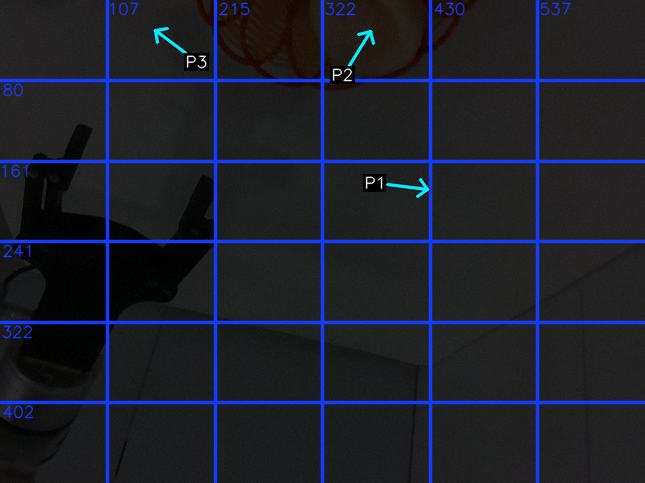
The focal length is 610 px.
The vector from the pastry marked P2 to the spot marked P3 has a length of 6.9 inches.
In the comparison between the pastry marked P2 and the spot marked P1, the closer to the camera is the pastry marked P2.
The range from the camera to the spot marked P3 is 16.4 inches.
